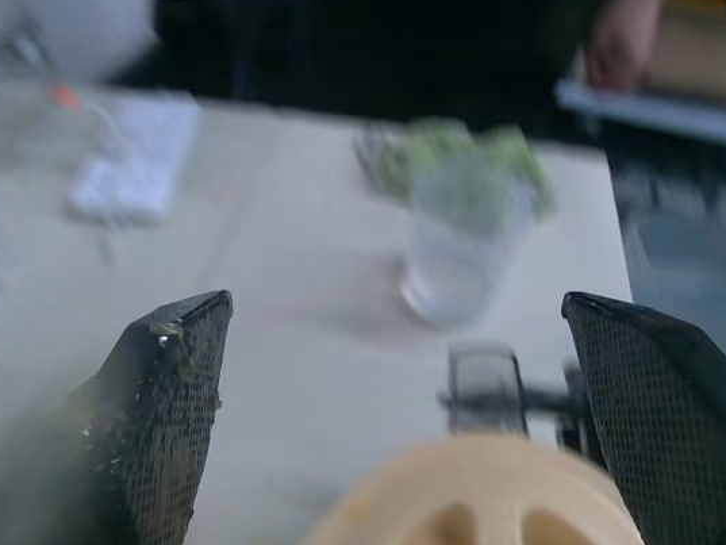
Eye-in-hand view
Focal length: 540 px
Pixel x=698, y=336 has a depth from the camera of 7.3 cm.
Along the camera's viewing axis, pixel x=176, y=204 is 53.7 cm out.
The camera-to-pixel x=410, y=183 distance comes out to 55.0 cm.
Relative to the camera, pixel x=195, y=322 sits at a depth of 7.8 cm.
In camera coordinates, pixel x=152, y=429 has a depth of 6.0 cm.
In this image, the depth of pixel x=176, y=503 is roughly 6.9 cm.
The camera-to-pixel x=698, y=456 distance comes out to 6.6 cm.
